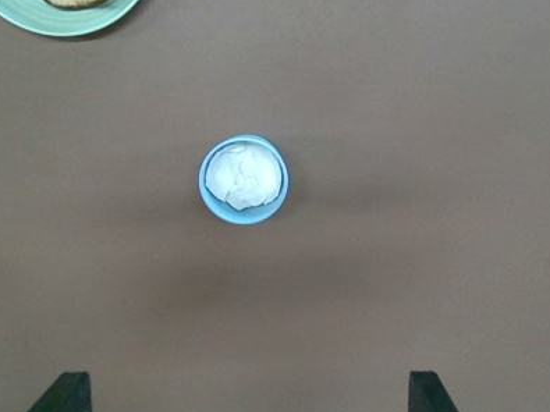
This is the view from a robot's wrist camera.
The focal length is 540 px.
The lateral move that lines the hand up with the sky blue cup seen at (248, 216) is twenty-five millimetres left.
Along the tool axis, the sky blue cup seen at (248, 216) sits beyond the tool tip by three hundred thirty-eight millimetres.
